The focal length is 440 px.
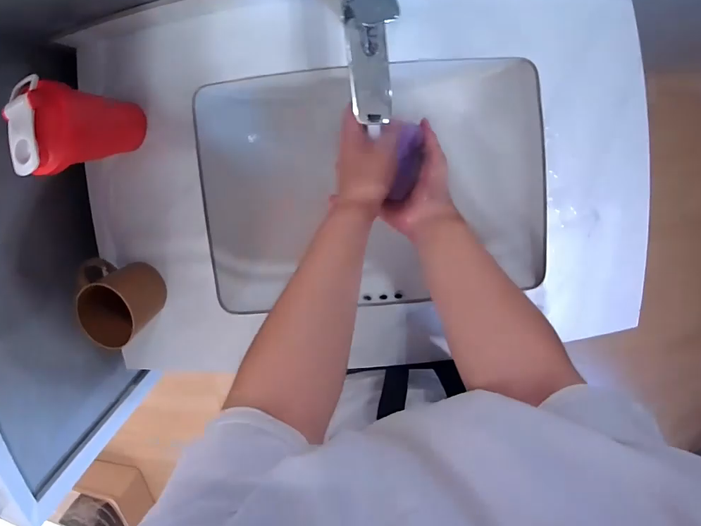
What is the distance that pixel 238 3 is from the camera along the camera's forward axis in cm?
45.1

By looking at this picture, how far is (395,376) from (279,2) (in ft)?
1.622

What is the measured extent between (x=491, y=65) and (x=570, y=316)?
1.178ft

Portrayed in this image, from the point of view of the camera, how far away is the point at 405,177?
498 millimetres

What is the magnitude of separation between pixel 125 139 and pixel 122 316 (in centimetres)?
21.6

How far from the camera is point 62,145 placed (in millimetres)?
340

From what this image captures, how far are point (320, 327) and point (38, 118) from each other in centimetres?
33.8

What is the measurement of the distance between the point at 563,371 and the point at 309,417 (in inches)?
9.79

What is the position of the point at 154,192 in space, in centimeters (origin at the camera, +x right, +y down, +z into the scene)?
(-25.7, -8.9, 52.3)

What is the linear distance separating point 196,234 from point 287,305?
0.637 feet

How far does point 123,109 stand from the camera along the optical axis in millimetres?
436

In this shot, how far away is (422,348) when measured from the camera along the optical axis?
1.843ft

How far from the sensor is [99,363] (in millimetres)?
621

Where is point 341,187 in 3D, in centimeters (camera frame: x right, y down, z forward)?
(-0.9, -8.0, 45.8)

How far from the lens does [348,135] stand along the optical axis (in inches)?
17.73

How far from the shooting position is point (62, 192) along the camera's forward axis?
19.69 inches

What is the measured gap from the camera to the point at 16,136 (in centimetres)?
30.1

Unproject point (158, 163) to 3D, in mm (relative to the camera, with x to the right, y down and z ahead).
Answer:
(-247, -125, 511)
